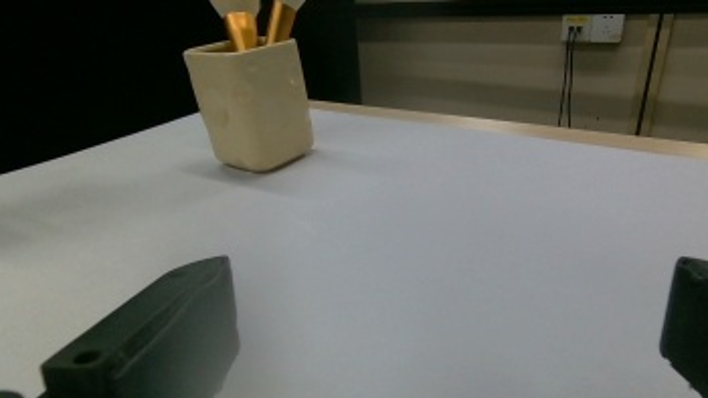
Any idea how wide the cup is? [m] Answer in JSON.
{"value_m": 0.098}
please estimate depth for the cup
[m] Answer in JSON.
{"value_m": 0.377}
